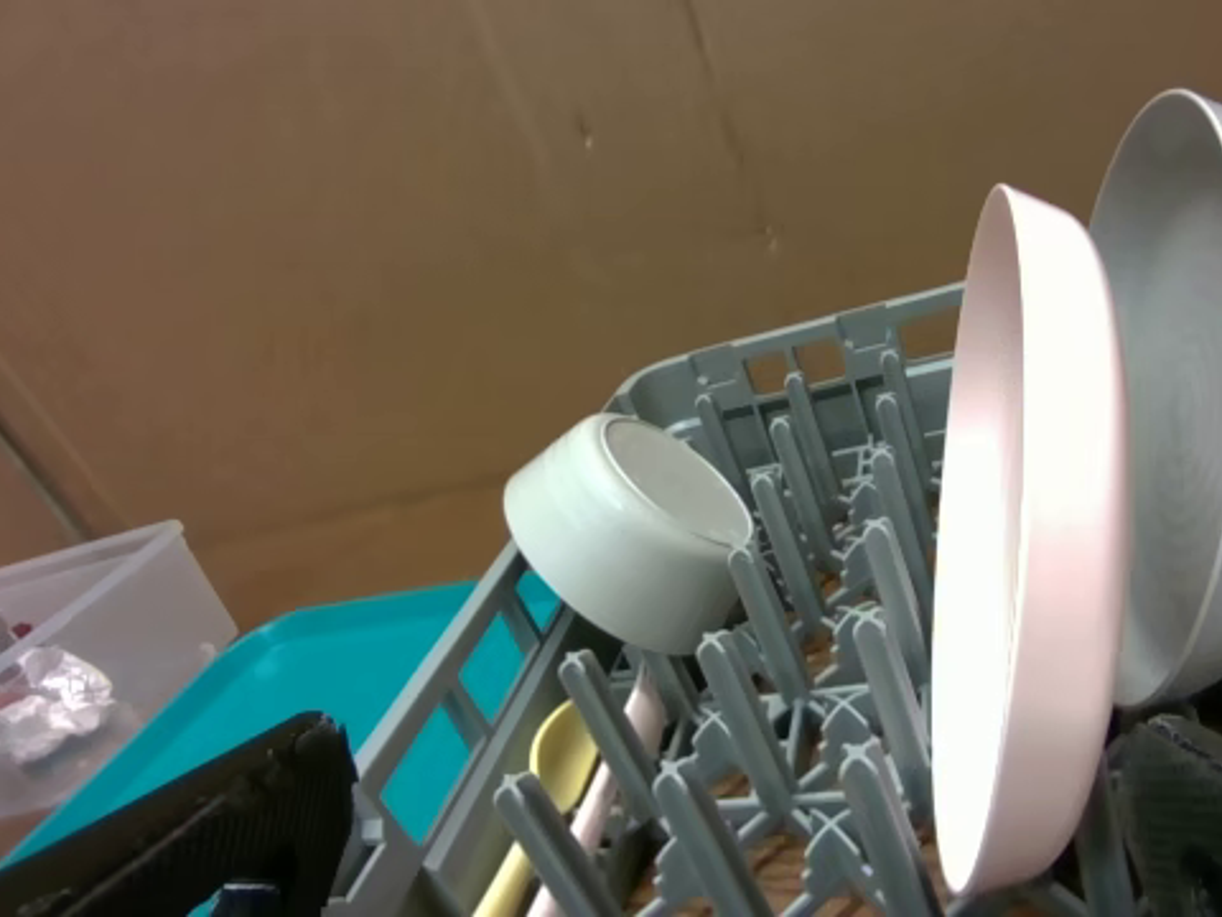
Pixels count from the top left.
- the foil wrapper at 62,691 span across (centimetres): 5
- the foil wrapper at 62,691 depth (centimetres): 49
